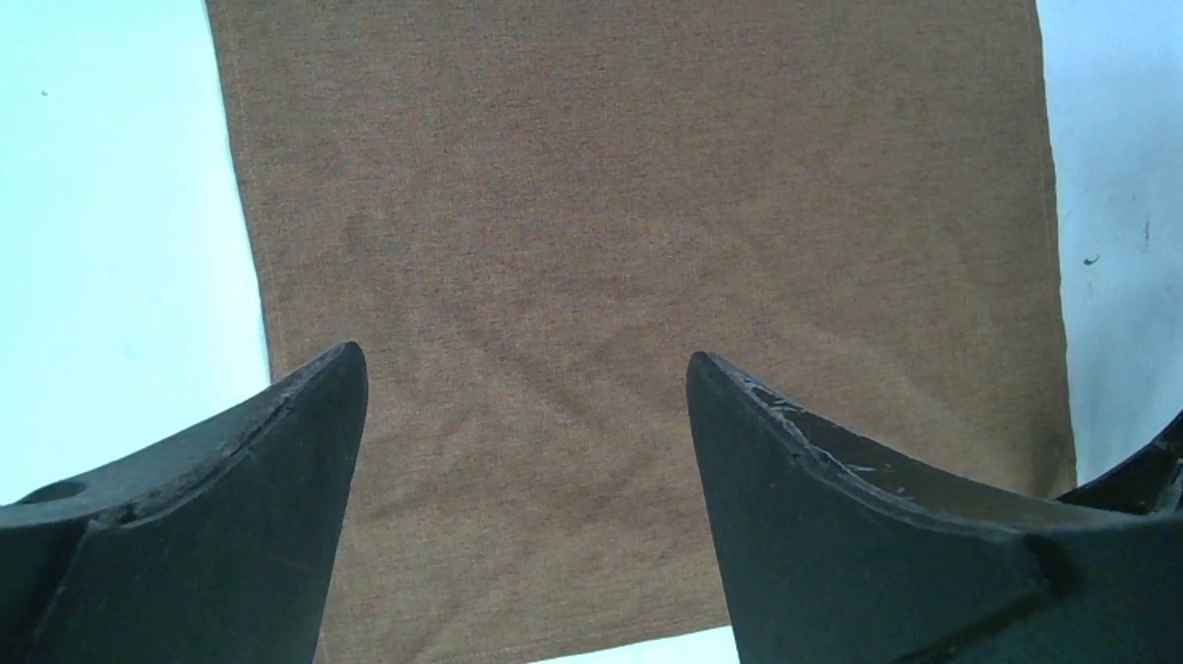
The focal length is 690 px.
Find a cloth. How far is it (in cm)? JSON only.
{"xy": [641, 132], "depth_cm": 38.2}
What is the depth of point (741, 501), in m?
0.111
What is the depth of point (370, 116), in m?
0.356
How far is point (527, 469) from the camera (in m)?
0.376
